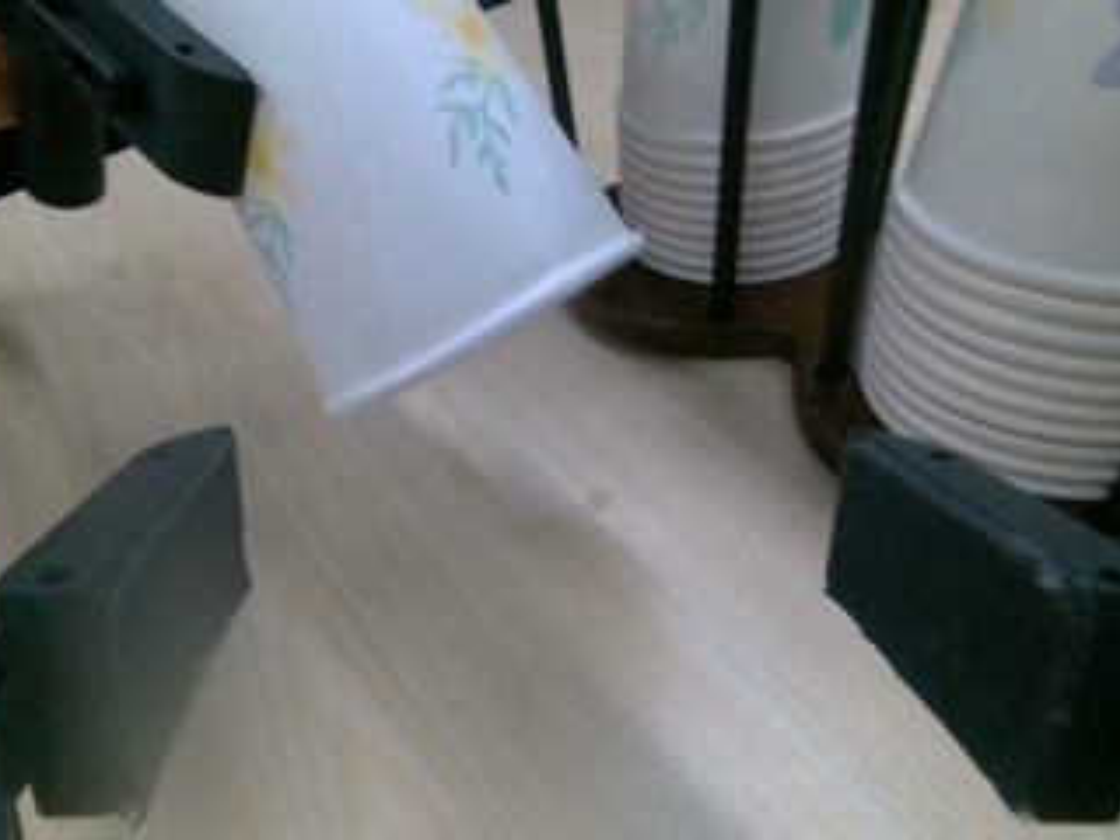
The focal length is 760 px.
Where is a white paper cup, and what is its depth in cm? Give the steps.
Position in the image: (428, 218)
Edge pixels: (239, 215), (530, 85)
Apparent size = √((530 - 239)² + (215 - 85)²) = 319 px
Physical size ≈ 5.4 cm
Distance from the camera = focal length · physical size / apparent size = 760 · 5.4 / 319 = 12.9 cm
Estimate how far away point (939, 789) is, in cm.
13.0
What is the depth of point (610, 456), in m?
0.201
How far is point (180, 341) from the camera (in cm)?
28.3
